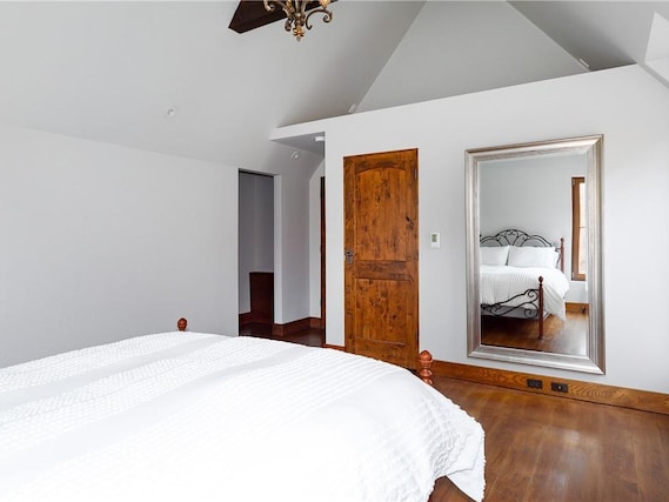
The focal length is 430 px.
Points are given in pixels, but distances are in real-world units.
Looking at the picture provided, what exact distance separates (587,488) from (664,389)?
131cm

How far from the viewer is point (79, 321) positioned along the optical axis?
345cm

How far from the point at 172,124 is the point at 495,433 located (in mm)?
3410

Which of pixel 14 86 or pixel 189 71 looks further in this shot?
pixel 189 71

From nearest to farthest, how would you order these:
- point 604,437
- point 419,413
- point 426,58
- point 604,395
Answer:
point 419,413 → point 604,437 → point 604,395 → point 426,58

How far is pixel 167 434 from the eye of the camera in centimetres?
106

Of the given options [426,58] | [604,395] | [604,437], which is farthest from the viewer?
[426,58]

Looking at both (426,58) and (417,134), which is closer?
(417,134)

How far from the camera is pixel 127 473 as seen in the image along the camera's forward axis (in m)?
0.92

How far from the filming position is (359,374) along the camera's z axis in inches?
62.2

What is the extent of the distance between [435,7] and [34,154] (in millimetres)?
3925

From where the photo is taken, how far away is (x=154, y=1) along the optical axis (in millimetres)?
2765

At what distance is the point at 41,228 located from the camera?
3.21 metres

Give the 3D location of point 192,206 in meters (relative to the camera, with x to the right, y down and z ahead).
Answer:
(-1.41, -0.44, 4.33)

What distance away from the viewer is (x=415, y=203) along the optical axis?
3.78 m

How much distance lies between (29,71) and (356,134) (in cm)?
249

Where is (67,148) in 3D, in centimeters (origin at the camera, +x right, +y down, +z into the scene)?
(-202, -78, 335)

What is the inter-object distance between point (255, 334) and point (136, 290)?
5.74 ft

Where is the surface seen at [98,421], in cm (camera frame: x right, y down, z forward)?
(-61, 44, 114)

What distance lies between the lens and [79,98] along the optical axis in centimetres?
309

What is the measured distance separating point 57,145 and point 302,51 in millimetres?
2136

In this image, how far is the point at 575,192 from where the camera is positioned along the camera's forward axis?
310 cm
